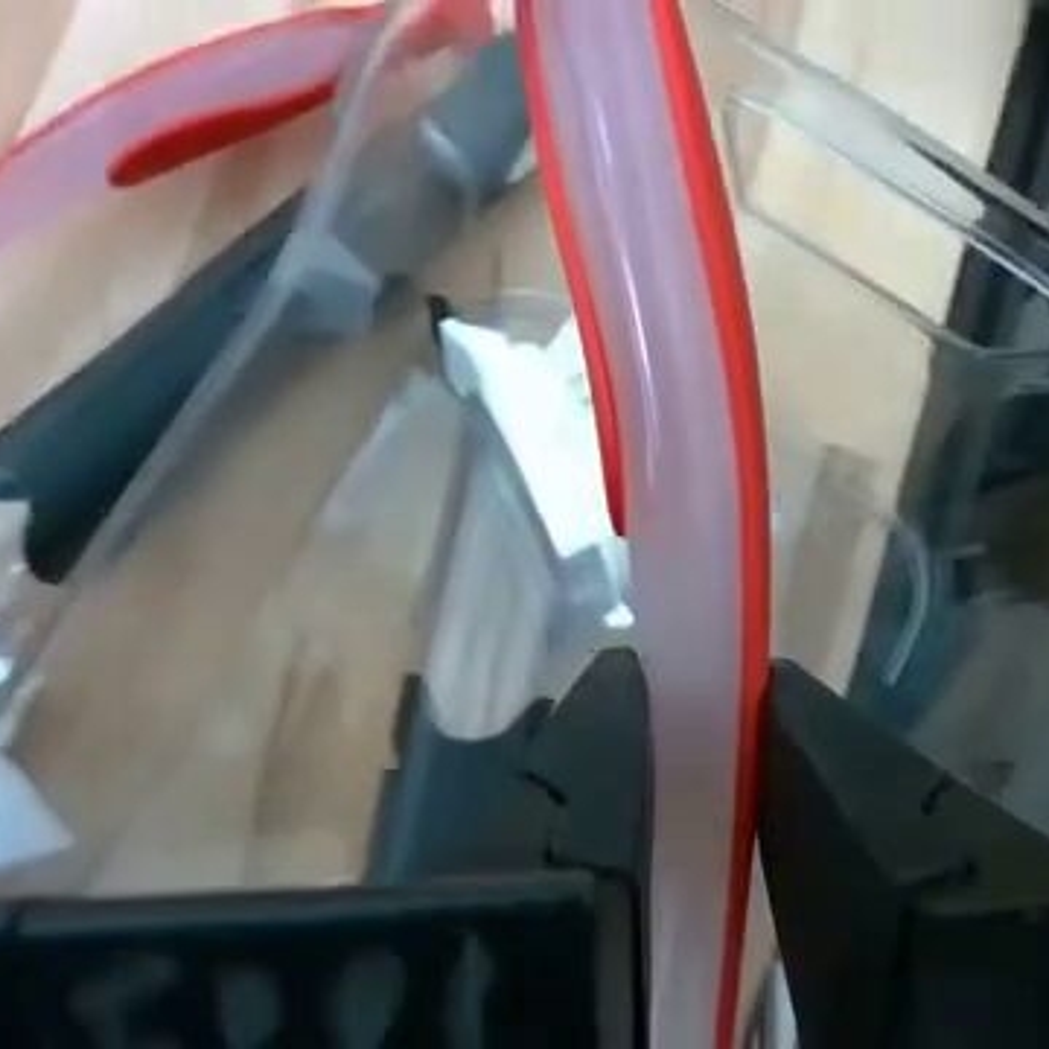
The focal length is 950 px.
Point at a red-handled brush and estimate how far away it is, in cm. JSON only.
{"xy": [662, 348], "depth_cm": 9.5}
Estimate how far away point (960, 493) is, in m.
0.279
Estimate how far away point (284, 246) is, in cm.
22.0
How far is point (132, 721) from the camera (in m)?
0.232
